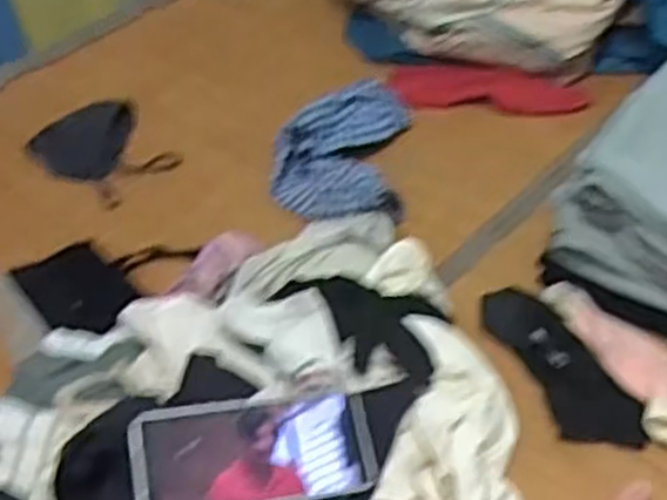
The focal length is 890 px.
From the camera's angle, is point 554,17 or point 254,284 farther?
point 554,17

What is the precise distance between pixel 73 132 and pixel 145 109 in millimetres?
90

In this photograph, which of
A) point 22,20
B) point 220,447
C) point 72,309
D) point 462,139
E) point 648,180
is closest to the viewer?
point 220,447

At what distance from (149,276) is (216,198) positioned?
0.480ft

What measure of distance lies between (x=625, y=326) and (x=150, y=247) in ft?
1.591

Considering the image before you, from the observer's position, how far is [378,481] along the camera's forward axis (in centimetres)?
65.0

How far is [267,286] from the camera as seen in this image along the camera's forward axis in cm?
76.0

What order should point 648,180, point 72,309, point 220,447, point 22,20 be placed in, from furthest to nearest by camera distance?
point 22,20 > point 72,309 > point 648,180 > point 220,447

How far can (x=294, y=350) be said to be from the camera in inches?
27.19

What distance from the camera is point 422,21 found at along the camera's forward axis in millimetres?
1093

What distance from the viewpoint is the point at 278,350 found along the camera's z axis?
0.692m

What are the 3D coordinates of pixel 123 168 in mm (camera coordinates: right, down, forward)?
(-244, -95, 1057)

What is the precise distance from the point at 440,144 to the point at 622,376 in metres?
0.389

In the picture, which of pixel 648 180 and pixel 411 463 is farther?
pixel 648 180

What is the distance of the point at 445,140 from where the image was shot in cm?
102.6

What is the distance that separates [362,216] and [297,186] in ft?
0.351

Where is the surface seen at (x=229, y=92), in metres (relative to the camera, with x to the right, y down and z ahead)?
(-0.131, -0.200, 1.140)

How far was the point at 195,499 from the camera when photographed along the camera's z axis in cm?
60.3

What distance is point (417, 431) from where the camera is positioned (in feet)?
2.215

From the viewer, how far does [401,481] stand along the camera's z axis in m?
0.657

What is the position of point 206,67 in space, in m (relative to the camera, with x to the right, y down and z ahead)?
(-0.166, -0.239, 1.178)

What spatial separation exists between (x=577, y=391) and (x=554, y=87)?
447mm
